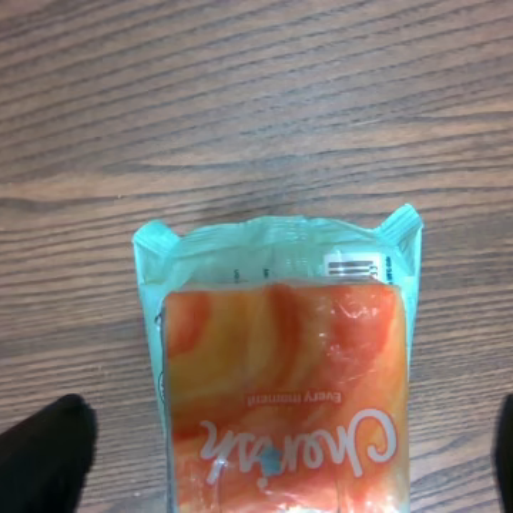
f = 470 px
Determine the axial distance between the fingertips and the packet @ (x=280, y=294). 1.5 cm
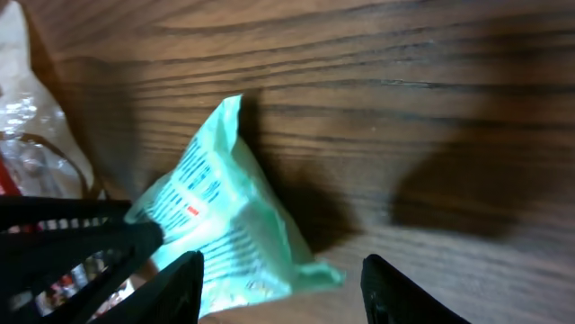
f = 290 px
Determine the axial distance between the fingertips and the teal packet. 3.2 cm
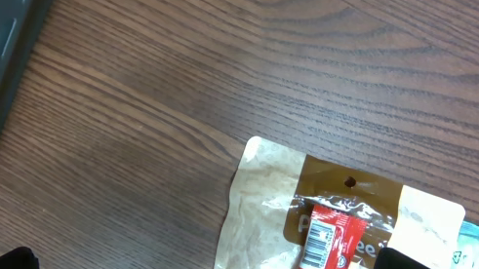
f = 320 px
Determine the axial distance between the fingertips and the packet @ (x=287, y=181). 13.3 cm
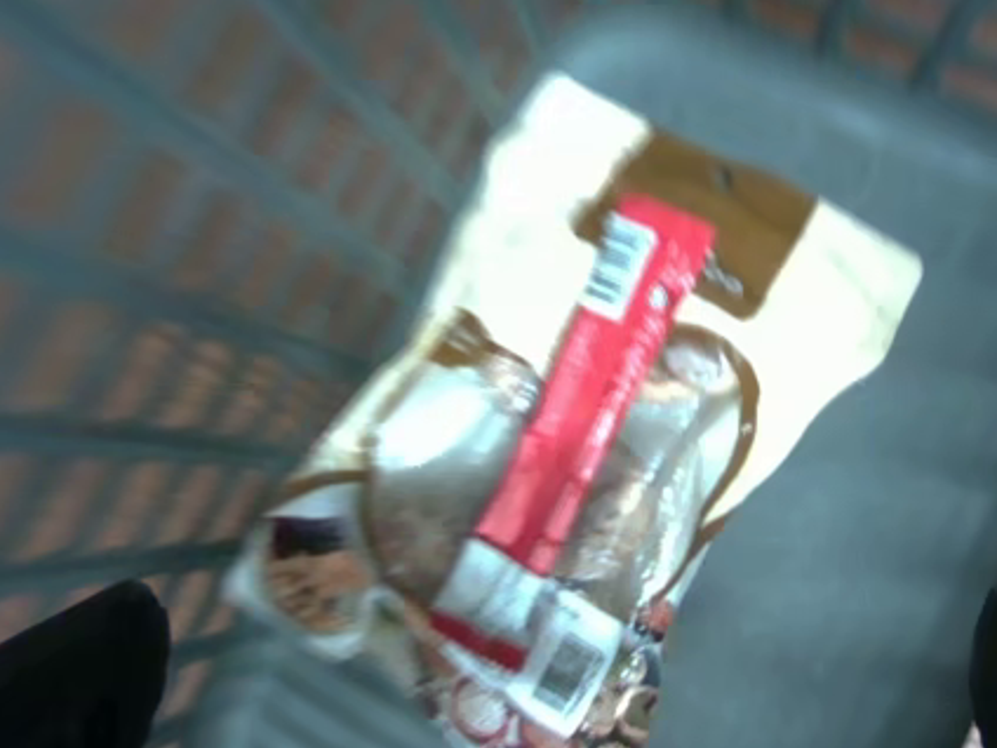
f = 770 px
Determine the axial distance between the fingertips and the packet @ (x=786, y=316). 16.6 cm
